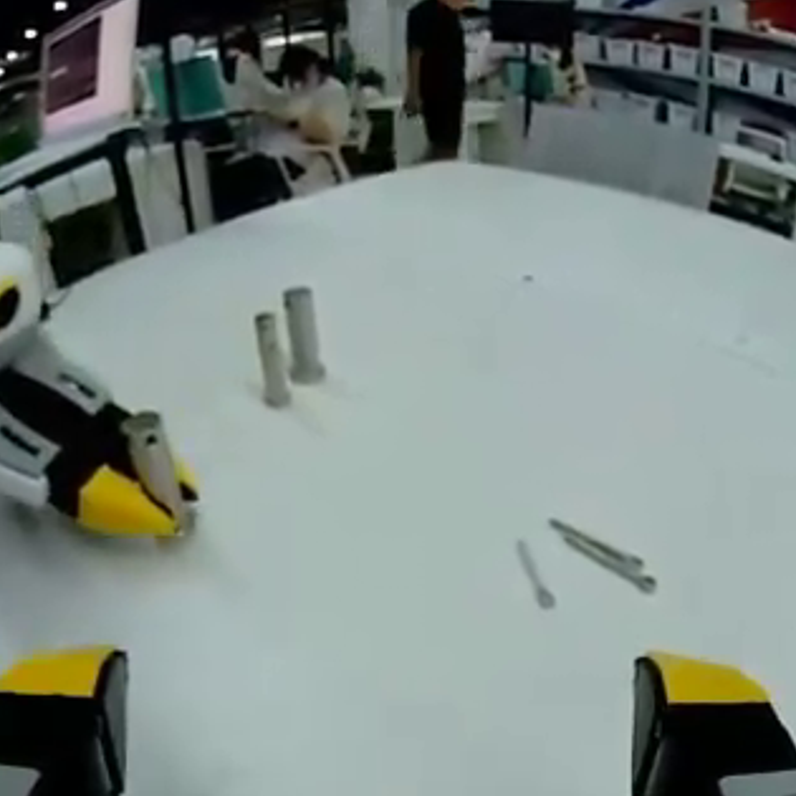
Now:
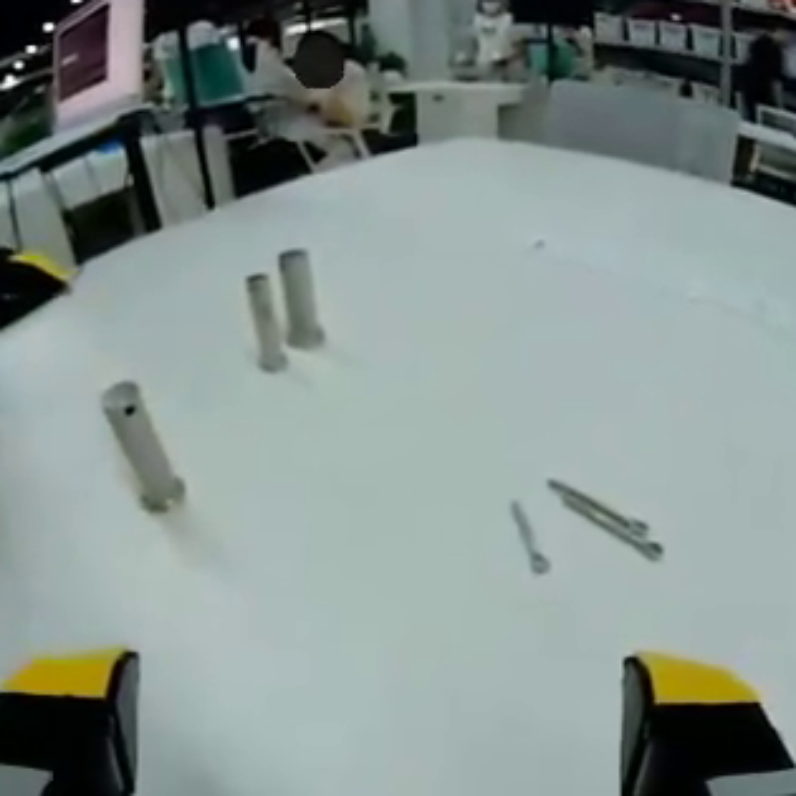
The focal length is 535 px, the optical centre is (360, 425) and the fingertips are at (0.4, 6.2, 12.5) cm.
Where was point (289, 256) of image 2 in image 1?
[293, 294]
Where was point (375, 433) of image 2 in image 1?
[382, 472]
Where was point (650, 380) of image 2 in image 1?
[640, 417]
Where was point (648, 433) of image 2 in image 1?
[639, 470]
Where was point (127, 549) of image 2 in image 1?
[139, 579]
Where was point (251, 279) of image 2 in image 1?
[259, 318]
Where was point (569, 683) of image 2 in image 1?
[574, 709]
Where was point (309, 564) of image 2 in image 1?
[325, 599]
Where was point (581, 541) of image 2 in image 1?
[581, 577]
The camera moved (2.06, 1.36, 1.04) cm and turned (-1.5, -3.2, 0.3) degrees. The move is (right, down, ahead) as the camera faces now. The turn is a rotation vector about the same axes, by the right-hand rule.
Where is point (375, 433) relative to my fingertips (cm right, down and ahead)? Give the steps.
Match in image 1: (382, 472)
Lens distortion: small
With the camera's turn undone = (382, 472) rotated by (1.5, 3.2, -0.3) degrees = (412, 458)
Parallax in x = 412 - 375 = 37 px
Pixels from centre = 412 - 360 = 52 px
Depth = (focal length * move right - pixels from centre * move ahead) / parallax = (535 * 2.06 - 52 * 1.04) / 37 = (1102.1 - 54.08) / 37 = 1048.02 / 37 = 28.3 cm
Right of the camera = (x - centre x) * depth / focal length = (375 - 360) * 28.3 / 535 = 0.8 cm
Down from the camera = (y - centre y) * depth / focal length = (433 - 425) * 28.3 / 535 = 0.4 cm
Offset = (right, down, depth) - fingertips = (0.8, 0.4, 28.3) - (0.4, 6.2, 12.5) = (0.4, -5.8, 15.8) cm
Between the fingers? no
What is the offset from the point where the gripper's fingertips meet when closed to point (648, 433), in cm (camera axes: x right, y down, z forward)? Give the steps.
Match in image 1: (639, 470)
Lens distortion: large, but it mostly cancels out here
With the camera's turn undone = (639, 470) rotated by (1.5, 3.2, -0.3) degrees = (678, 456)
Parallax in x = 678 - 648 = 30 px
Pixels from centre = 678 - 360 = 318 px
Depth = (focal length * move right - pixels from centre * move ahead) / parallax = (535 * 2.06 - 318 * 1.04) / 30 = (1102.1 - 330.72) / 30 = 771.38 / 30 = 25.7 cm
Right of the camera ~ 15.4 cm
Down from the camera ~ 0.4 cm
Offset = (right, down, depth) - fingertips = (15.4, 0.4, 25.7) - (0.4, 6.2, 12.5) = (15.0, -5.8, 13.2) cm
Between the fingers? no
